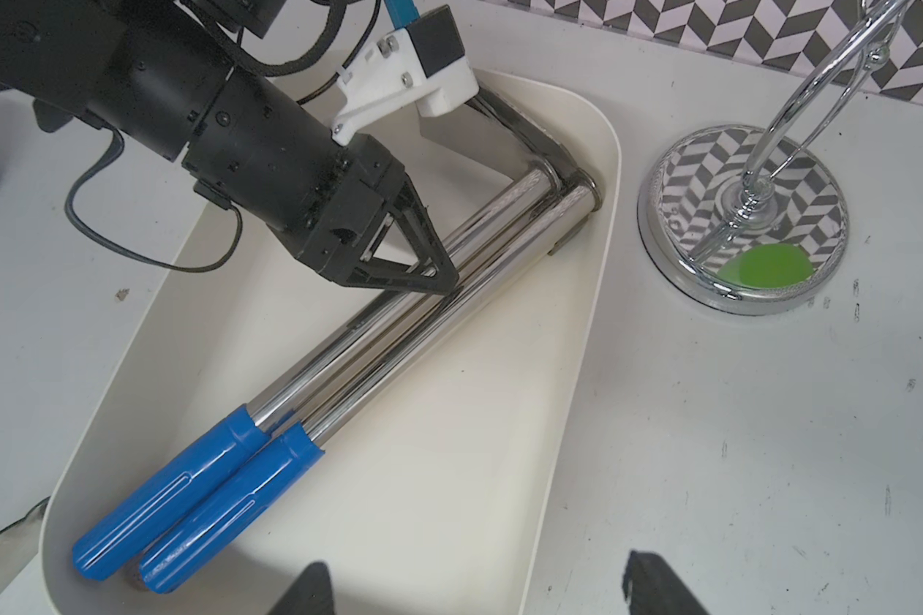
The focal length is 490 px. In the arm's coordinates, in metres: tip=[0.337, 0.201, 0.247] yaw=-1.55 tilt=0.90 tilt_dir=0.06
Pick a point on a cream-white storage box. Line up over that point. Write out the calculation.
Cream-white storage box: pixel (434, 488)
Spot straight below the gripper: (462, 551)
Offset right in the picture ~ -0.017 m
Offset up in the picture ~ 0.034 m
Picture right, in the arm's axes = (cos(yaw), sin(yaw)) = (cos(-1.55), sin(-1.55)) = (0.021, -1.000)
Picture up, in the arm's axes = (-sin(yaw), cos(yaw)) = (1.000, 0.021)
Move = offset right * picture right + offset up * picture up = -0.017 * (0.021, -1.000) + 0.034 * (1.000, 0.021) = (0.034, 0.018) m
Goal = tip + move = (0.337, 0.201) + (0.034, 0.018) = (0.371, 0.219) m
Length of the move = sqrt(0.034**2 + 0.018**2) = 0.038 m
Lined up before the move (within 0.02 m)? 0.038 >= 0.02, so no
